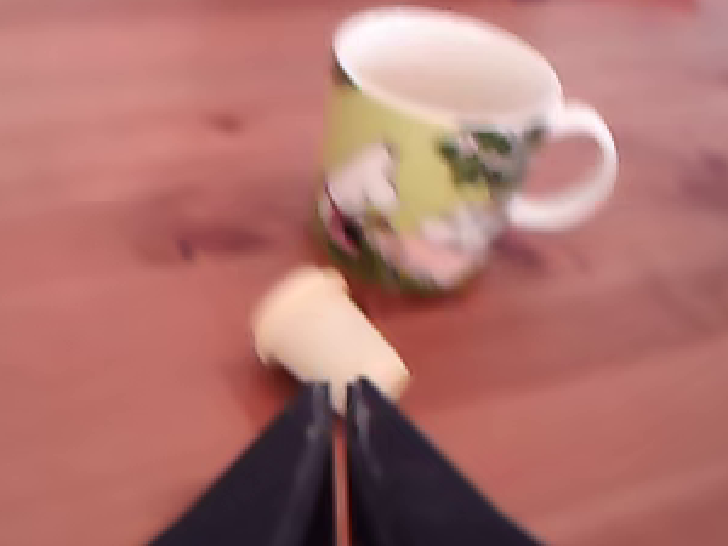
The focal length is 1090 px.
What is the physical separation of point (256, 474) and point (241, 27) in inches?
18.77

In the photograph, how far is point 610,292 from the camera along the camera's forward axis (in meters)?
0.435

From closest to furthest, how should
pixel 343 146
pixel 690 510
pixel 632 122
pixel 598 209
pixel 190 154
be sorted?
pixel 690 510 < pixel 343 146 < pixel 190 154 < pixel 598 209 < pixel 632 122

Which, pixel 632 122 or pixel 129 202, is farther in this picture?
pixel 632 122

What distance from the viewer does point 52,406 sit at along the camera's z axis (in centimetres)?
32.9

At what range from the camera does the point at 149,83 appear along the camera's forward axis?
1.604 feet

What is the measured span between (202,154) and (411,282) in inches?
4.39

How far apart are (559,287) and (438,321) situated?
0.059 m

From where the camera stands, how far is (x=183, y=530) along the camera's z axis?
9.3 cm

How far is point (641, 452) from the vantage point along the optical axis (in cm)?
36.9

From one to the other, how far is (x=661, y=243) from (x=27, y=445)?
278 mm

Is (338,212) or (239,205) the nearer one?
(338,212)

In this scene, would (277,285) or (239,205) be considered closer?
(277,285)

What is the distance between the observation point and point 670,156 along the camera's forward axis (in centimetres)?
53.5

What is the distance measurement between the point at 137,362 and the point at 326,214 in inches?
3.76

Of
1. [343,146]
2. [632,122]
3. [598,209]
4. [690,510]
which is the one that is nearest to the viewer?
[690,510]

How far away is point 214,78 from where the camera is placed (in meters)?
0.505

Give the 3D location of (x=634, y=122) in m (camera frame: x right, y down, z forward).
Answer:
(0.135, -0.076, 0.555)

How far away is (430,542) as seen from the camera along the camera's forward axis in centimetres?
9.1

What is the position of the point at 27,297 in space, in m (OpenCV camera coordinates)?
(-0.113, 0.008, 0.364)

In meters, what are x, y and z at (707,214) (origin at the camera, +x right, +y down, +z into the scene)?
(0.152, -0.027, 0.498)

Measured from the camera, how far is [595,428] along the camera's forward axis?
37.4 cm

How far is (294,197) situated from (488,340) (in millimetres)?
100
